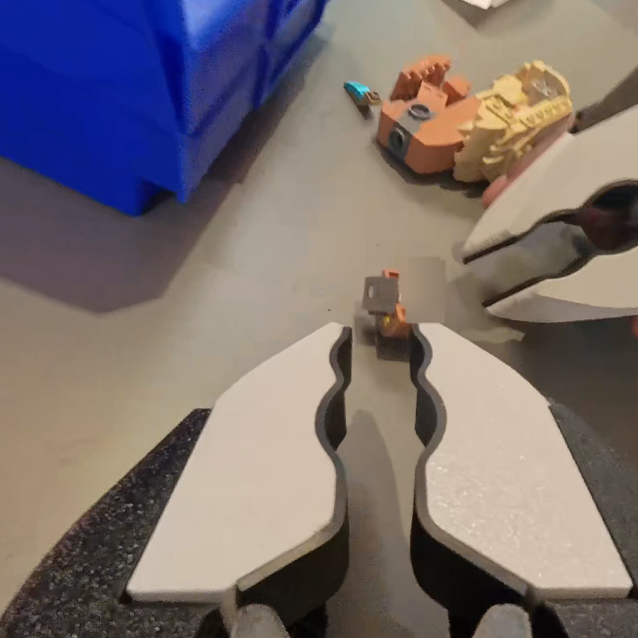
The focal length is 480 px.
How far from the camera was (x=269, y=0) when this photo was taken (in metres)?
0.16

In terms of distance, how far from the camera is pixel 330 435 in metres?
0.10

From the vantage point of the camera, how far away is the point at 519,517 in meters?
0.07

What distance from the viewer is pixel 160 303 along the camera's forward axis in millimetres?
175

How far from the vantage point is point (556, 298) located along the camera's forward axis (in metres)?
0.17

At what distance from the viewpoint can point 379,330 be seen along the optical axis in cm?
19.0

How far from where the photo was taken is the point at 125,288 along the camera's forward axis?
0.17 m

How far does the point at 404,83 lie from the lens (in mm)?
271
